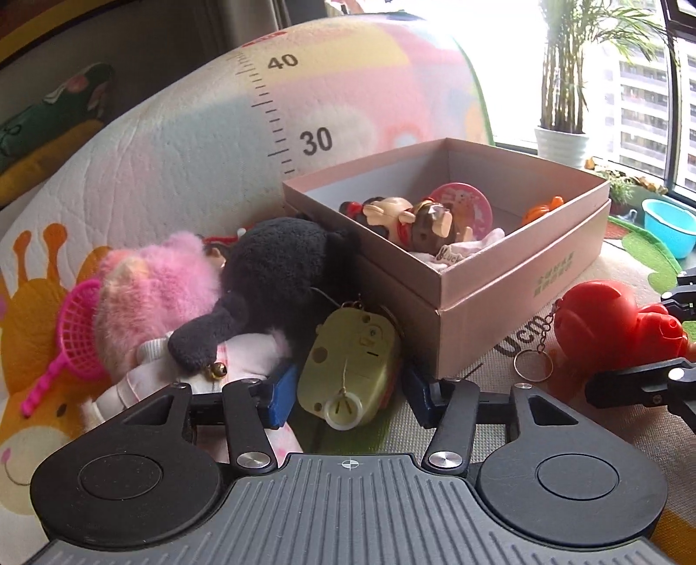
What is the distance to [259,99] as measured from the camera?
0.25 metres

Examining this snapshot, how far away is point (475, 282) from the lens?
13.1cm

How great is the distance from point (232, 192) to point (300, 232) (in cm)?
12.2

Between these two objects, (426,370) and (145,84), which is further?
(145,84)

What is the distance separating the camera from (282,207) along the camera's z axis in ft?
0.93

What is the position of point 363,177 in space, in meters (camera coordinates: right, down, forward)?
(0.013, -0.104, 0.297)

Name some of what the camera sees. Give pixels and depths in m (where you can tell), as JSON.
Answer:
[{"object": "round pink disc", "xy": [463, 204], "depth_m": 0.232}, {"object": "pale yellow-green hard plastic toy", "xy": [352, 364], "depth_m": 0.139}, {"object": "fluffy pink plush toy", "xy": [152, 295], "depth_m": 0.138}, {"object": "keyring chain", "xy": [533, 361]}, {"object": "tiny brass bell", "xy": [218, 370], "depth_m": 0.122}, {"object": "colourful padded play mat", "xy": [182, 165], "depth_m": 0.235}]

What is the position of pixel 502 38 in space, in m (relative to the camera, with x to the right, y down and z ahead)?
(1.048, -1.704, 1.549)

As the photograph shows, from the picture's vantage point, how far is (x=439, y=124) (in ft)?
1.11

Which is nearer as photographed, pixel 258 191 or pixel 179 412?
pixel 179 412

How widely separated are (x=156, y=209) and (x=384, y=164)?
0.21 m

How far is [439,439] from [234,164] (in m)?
0.26

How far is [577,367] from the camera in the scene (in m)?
0.14

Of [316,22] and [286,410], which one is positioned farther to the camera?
[316,22]

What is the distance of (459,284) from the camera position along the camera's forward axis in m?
0.13

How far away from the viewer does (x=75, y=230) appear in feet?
0.66

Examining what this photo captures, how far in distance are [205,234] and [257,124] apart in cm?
10.7

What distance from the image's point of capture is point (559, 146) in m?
1.21
